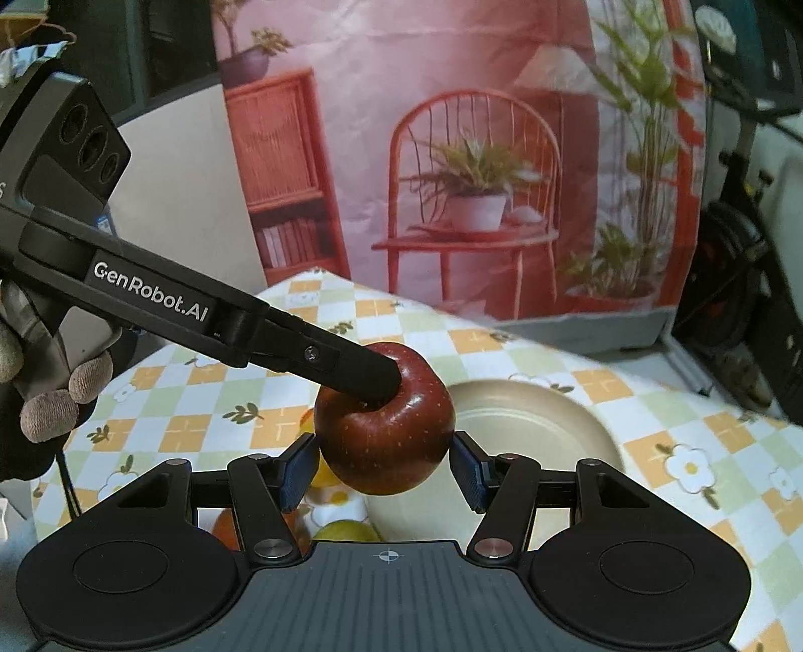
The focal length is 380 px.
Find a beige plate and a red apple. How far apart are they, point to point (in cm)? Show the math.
Beige plate: at (528, 420), depth ≈ 30.5 cm
Red apple: at (383, 451), depth ≈ 12.2 cm
Gap in the image plane ≈ 12.8 cm
Depth gap = 30.5 − 12.2 = 18.3 cm
Total distance = √(gap in the image plane² + depth gap²) = √(12.8² + 18.3²) = 22.3 cm
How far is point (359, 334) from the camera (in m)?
0.469
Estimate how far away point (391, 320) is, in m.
0.491
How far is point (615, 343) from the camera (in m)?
1.047
